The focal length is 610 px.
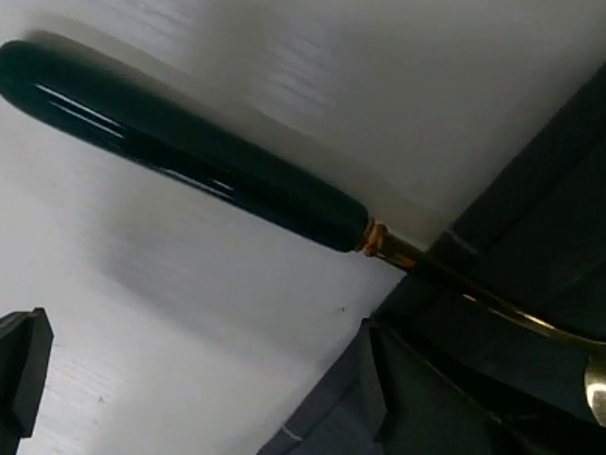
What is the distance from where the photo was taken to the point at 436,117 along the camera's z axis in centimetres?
11.6

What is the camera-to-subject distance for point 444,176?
12.3cm

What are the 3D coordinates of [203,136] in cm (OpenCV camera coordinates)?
(-2.1, -1.9, 12.6)

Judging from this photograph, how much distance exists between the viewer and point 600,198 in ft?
0.361

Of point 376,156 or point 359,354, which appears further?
point 359,354

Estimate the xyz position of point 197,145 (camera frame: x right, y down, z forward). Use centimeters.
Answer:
(-2.2, -1.7, 12.5)

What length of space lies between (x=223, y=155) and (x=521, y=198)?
5.7 centimetres

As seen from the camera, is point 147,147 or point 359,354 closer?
point 147,147

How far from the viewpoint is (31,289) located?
0.183m

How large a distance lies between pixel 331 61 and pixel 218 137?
28 mm

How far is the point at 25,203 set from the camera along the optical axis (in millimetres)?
159

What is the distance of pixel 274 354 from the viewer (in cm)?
17.0

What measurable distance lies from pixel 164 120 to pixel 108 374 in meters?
0.113

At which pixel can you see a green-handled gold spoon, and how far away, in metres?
(179, 167), 0.128 metres

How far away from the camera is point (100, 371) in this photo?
0.202 metres

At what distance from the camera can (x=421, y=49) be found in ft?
0.357

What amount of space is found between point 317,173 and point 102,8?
54 mm

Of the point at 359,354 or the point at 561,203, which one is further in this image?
the point at 359,354
